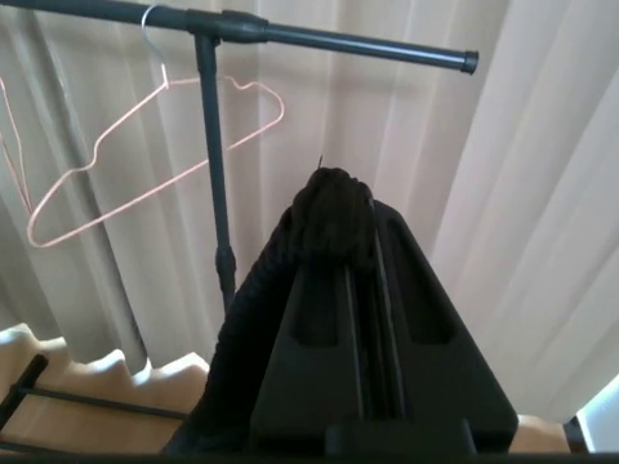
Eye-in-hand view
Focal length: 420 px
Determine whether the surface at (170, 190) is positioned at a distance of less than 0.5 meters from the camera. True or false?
false
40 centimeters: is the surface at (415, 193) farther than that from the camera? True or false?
true
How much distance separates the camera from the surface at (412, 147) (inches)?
Around 32.3 inches.
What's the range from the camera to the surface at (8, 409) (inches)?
The camera is 51.9 inches from the surface at (8, 409).
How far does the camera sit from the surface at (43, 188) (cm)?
That's 104.6 centimeters.
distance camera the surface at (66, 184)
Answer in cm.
104.6 centimeters from the camera.
